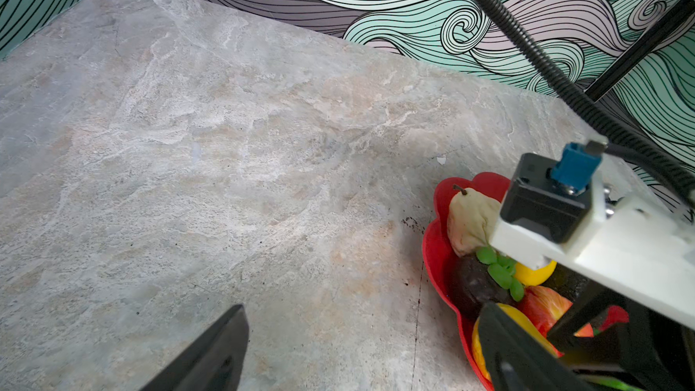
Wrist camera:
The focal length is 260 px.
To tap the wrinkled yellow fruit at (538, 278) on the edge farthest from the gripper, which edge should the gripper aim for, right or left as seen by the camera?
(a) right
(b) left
a
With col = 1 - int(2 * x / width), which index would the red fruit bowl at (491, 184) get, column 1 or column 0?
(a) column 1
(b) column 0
b
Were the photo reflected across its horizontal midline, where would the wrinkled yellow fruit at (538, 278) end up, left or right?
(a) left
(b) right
b
